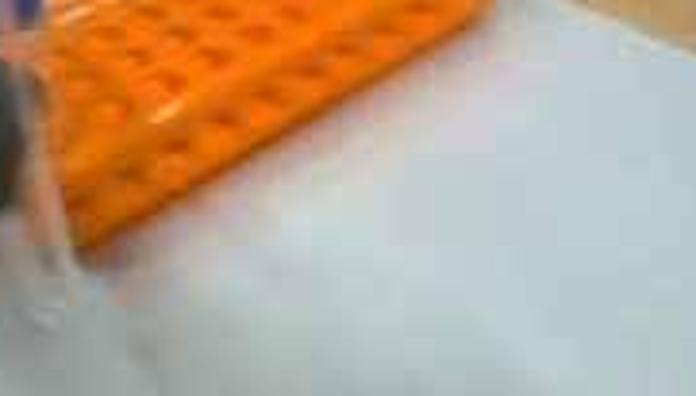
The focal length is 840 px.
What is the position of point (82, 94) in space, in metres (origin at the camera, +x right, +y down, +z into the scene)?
(-0.100, -0.039, 0.307)

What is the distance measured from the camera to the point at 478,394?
26.7cm

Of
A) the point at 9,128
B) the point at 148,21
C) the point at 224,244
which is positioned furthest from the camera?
the point at 148,21

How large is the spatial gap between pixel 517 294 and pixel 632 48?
0.15 m

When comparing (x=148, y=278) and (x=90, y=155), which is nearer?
(x=90, y=155)

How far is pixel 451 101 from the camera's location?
369 mm

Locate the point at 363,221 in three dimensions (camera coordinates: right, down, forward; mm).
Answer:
(5, 9, 321)

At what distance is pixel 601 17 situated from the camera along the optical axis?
409 mm

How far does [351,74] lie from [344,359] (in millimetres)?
133

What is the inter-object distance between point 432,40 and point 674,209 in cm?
13.8

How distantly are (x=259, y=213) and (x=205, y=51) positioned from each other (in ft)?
0.22

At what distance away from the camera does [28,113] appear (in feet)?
0.53

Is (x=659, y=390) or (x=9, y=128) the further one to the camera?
(x=659, y=390)

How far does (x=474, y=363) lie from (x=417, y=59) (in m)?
0.17

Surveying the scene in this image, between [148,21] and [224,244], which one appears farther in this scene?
[148,21]

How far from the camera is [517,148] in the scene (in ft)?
1.14

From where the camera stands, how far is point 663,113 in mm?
359

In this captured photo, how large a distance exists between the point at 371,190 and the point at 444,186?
1.12 inches

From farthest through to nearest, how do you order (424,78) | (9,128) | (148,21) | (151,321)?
(424,78) > (148,21) > (151,321) > (9,128)

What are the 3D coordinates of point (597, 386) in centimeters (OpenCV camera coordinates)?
(7.7, 5.9, 26.8)

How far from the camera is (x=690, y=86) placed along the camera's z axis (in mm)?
370

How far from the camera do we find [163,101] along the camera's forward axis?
30.1 centimetres

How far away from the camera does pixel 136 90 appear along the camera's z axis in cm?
30.6
